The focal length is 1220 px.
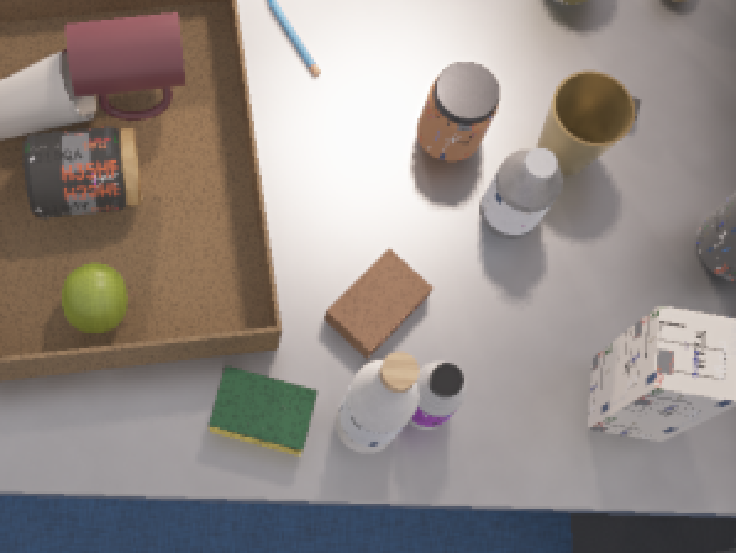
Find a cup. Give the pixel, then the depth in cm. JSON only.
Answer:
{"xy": [30, 102], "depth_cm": 117.9}

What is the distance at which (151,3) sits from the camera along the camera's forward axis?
1.301 metres

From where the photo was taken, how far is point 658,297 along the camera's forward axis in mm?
1284

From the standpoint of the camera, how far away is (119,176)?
116.9 centimetres

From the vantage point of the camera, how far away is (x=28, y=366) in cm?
113.6

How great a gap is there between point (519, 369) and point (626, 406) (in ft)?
0.479

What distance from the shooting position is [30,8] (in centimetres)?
126.7

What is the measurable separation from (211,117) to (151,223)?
13.4 cm

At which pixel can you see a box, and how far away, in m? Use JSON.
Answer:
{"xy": [376, 302], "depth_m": 1.212}

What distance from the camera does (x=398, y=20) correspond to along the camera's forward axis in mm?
1344

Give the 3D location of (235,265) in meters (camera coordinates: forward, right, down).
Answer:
(1.236, -0.134, -0.011)

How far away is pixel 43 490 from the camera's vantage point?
1150 millimetres

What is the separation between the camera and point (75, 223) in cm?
122.8

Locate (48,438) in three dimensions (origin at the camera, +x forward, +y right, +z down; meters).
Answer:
(1.165, -0.309, 0.157)
